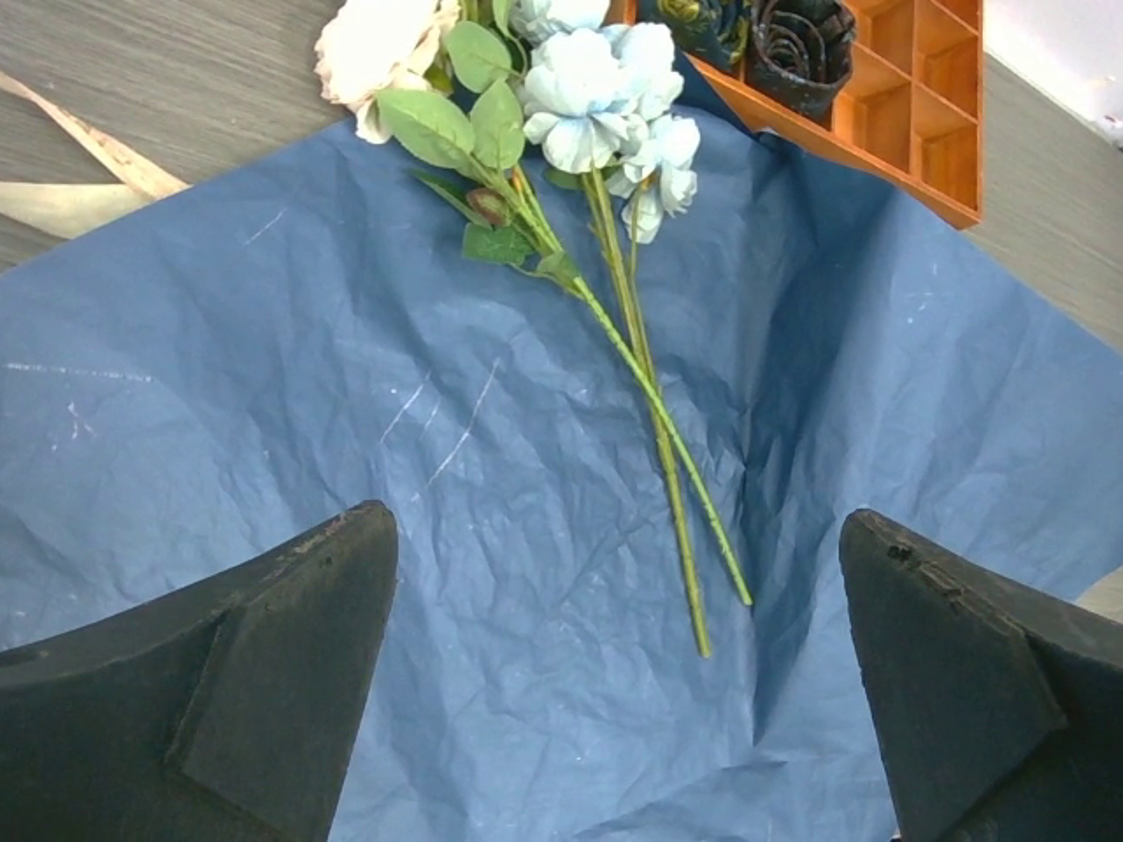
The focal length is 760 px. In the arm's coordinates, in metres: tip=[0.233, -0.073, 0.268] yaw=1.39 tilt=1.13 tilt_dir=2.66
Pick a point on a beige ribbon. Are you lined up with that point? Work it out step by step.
Beige ribbon: at (67, 209)
Spot straight below the gripper: (330, 538)
Error right in the picture ≈ -0.117 m
Error up in the picture ≈ 0.135 m
Picture right, in the arm's axes = (cos(yaw), sin(yaw)) = (cos(1.39), sin(1.39)) = (0.180, 0.984)
Picture up, in the arm's axes = (-sin(yaw), cos(yaw)) = (-0.984, 0.180)
Move = error right × picture right + error up × picture up = -0.117 × (0.180, 0.984) + 0.135 × (-0.984, 0.180) = (-0.154, -0.091) m
Goal = tip + move = (0.233, -0.073) + (-0.154, -0.091) = (0.079, -0.164) m
Distance to move = √((-0.154)² + (-0.091)²) = 0.179 m
Lined up (within 0.02 m)? 0.179 ≥ 0.02, so no
